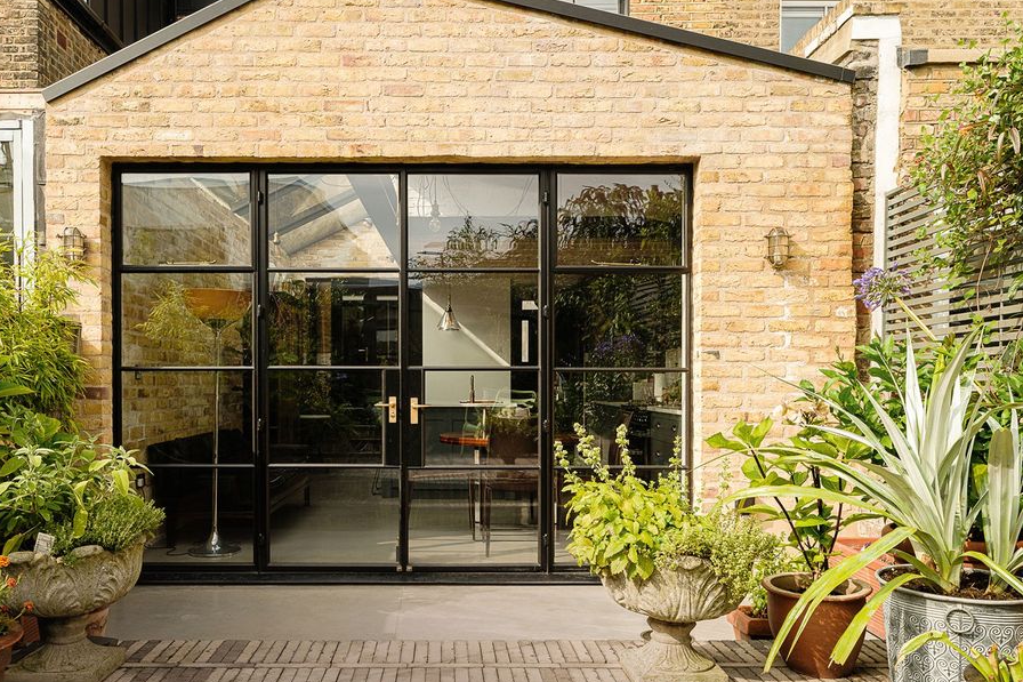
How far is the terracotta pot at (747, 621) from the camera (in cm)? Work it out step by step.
Edges: (727, 621), (769, 621)
Actual size ≈ 21.8 cm
Apparent size = 769 - 727 = 42 px
Focal length ≈ 800 px
Distance from the camera = focal length · actual size / apparent size = 800 · 21.8 / 42 = 415.2 cm
